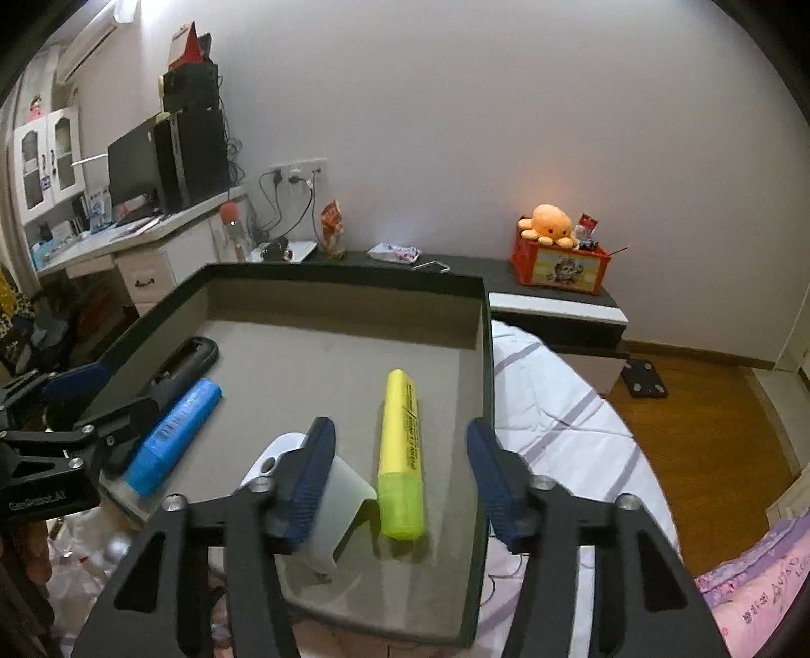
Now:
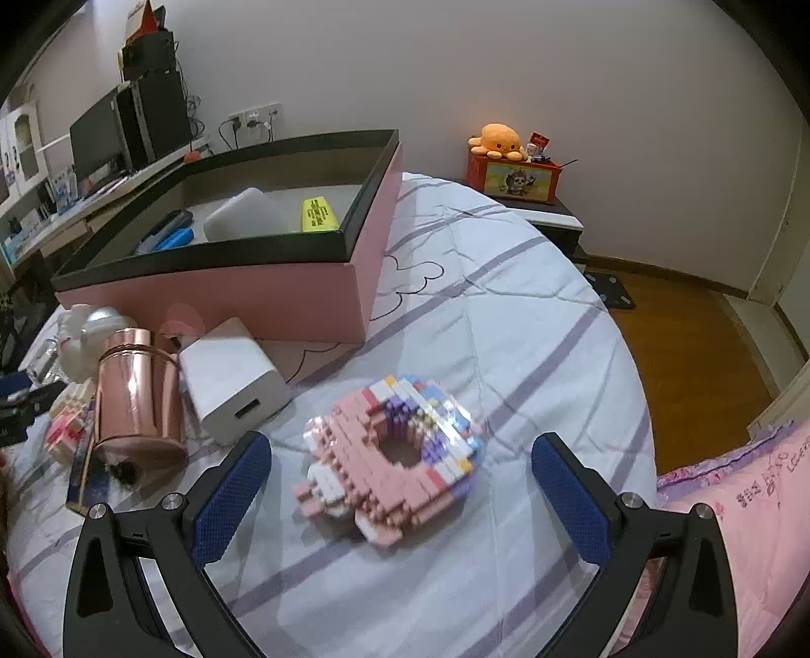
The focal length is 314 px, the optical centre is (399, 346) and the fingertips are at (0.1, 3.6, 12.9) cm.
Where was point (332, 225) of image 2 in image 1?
[436, 476]
